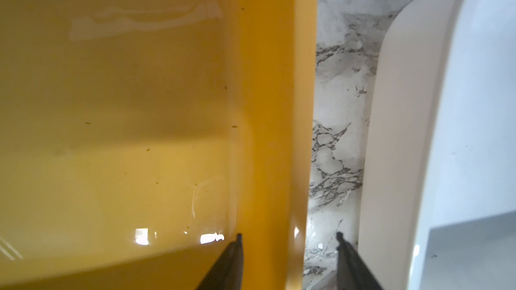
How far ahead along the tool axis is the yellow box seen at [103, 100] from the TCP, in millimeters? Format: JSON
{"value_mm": 46}
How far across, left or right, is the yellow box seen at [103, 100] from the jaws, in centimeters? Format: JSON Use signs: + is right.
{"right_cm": -9.6}
